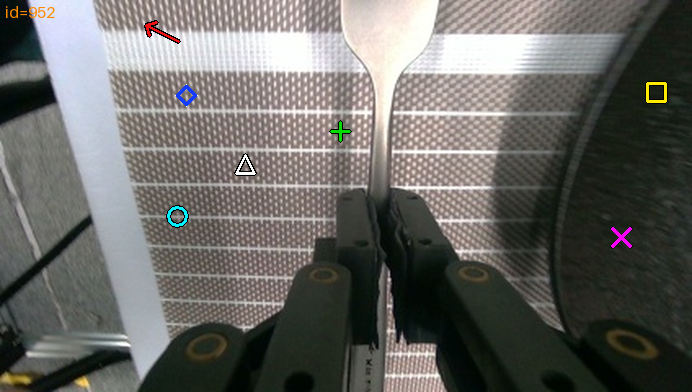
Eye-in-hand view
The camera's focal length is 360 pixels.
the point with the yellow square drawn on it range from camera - 9.5 centimeters
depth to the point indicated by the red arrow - 10.5 centimeters
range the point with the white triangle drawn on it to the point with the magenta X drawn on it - 12.8 centimeters
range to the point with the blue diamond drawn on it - 11.3 centimeters
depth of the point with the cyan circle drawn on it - 13.2 centimeters
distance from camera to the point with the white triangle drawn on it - 12.3 centimeters
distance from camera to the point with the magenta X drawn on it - 11.6 centimeters
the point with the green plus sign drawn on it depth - 11.7 centimeters
